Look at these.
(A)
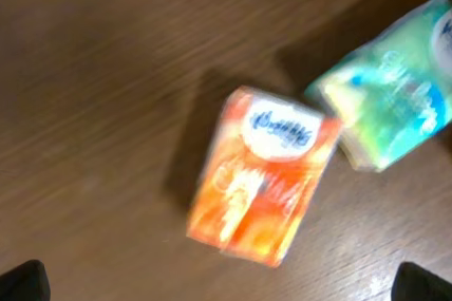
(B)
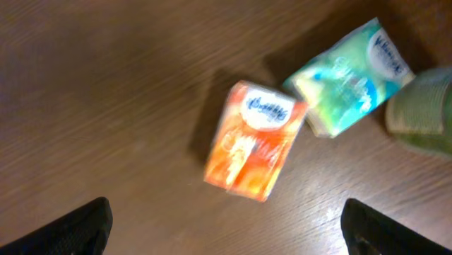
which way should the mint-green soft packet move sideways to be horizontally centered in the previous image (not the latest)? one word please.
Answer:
Left.
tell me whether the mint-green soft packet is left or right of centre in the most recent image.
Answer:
Right.
